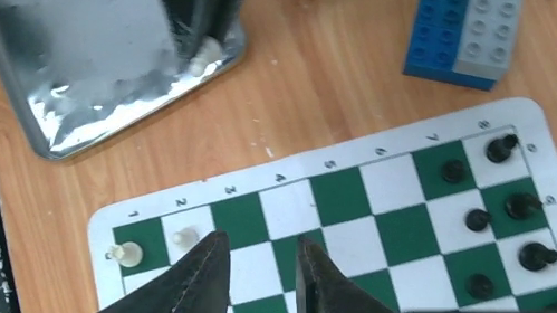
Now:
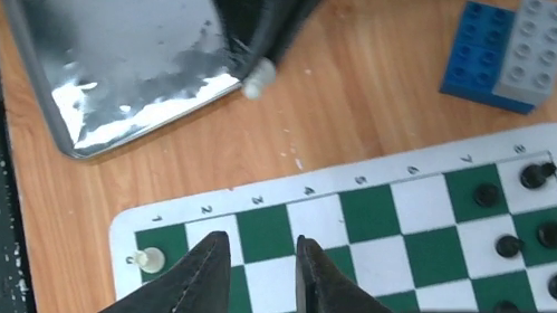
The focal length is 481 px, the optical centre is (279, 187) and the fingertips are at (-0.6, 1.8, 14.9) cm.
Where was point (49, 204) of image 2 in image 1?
[28, 206]
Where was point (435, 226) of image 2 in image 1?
[405, 204]
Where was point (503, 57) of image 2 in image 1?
[460, 35]
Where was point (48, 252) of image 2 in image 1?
[29, 252]
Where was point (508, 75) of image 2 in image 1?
[465, 51]
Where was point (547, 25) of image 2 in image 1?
[501, 0]
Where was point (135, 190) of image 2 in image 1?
[111, 187]
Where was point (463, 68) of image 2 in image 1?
[423, 49]
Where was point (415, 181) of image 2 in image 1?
[383, 162]
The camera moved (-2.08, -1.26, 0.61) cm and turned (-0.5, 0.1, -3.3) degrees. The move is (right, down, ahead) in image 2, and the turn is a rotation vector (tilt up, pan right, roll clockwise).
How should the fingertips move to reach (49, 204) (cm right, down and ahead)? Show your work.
Match in image 1: (28, 206)
Lens distortion: small
Corrected for the turn = (28, 206) rotated by (0.5, -0.1, 3.3) degrees = (26, 187)
Disparity in x = 26 - 49 = -23 px
Pixels from centre = 26 - 279 = -253 px
Depth = (focal length * move right - pixels from centre * move ahead) / disparity = (481 * (-2.08) - (-253) * 0.61) / (-23) = (-1000.48 - (-154.33)) / (-23) = -846.15 / (-23) = 36.8 cm
Right of the camera = (x - centre x) * depth / focal length = (49 - 279) * 36.8 / 481 = -17.6 cm
Down from the camera = (y - centre y) * depth / focal length = (204 - 187) * 36.8 / 481 = 1.3 cm
From the fingertips = (right, down, depth) - fingertips = (-17.6, 1.3, 36.8) - (-0.6, 1.8, 14.9) = (-17.0, -0.5, 21.9) cm
Would closing now pinch that exact spot? no
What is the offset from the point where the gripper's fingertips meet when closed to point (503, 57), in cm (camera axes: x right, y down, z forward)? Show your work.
Match in image 1: (460, 35)
Lens distortion: small
Corrected for the turn = (460, 35) rotated by (0.5, -0.1, 3.3) degrees = (468, 41)
Disparity in x = 468 - 503 = -35 px
Pixels from centre = 468 - 279 = 189 px
Depth = (focal length * move right - pixels from centre * move ahead) / disparity = (481 * (-2.08) - 189 * 0.61) / (-35) = (-1000.48 - 115.29) / (-35) = -1115.77 / (-35) = 31.9 cm
Right of the camera: about 15.1 cm
Down from the camera: about -8.7 cm
From the fingertips = (right, down, depth) - fingertips = (15.1, -8.7, 31.9) - (-0.6, 1.8, 14.9) = (15.7, -10.5, 17.0) cm
Would closing now pinch that exact spot? no
